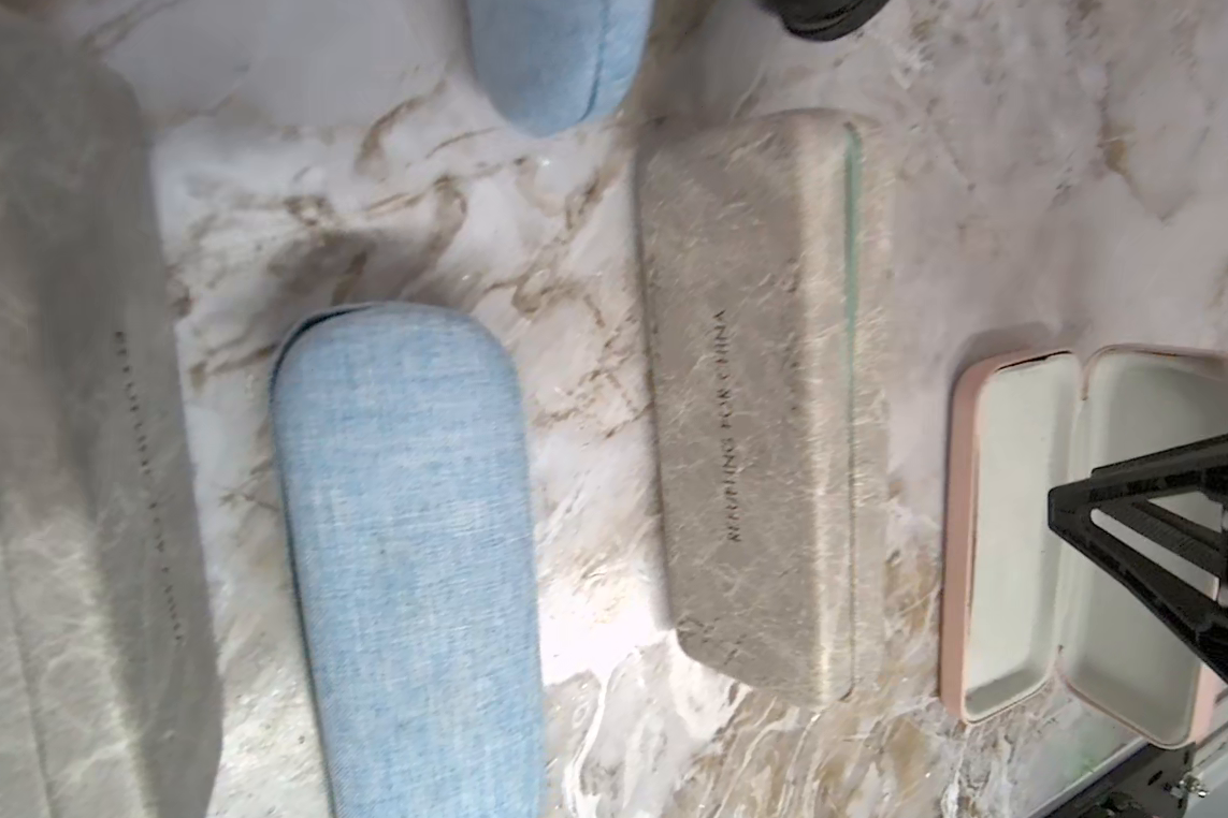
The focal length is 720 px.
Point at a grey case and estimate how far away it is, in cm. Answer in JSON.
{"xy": [763, 398], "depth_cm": 20.6}
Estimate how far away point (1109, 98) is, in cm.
31.1
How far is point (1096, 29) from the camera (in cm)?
29.8
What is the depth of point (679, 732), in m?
0.280
